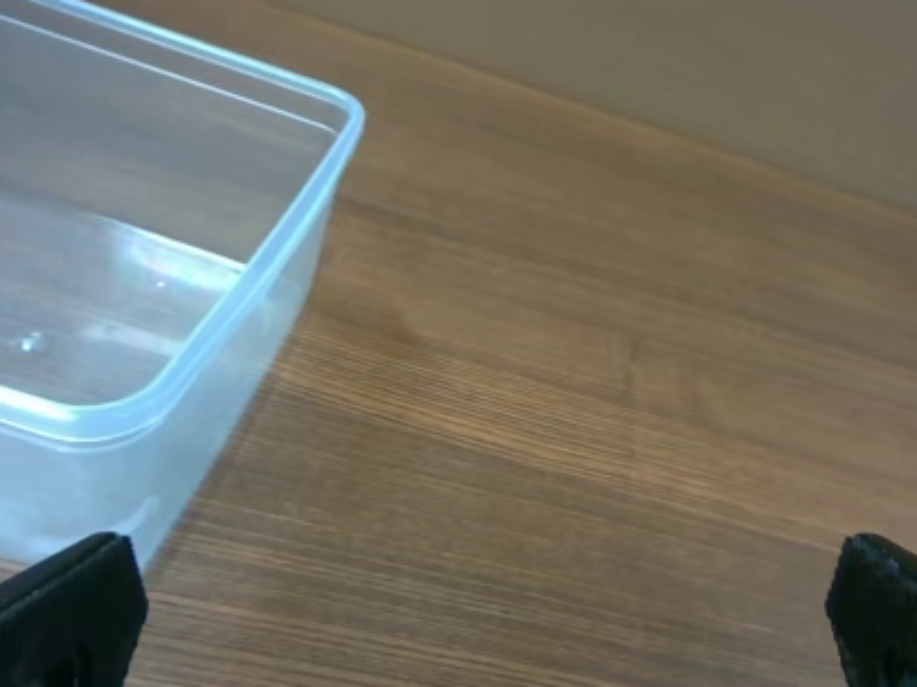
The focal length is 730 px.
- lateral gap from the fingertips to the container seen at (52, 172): Left 0.204m
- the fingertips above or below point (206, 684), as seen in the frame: Above
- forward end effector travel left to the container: 0.258m
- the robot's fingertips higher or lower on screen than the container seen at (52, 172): Lower
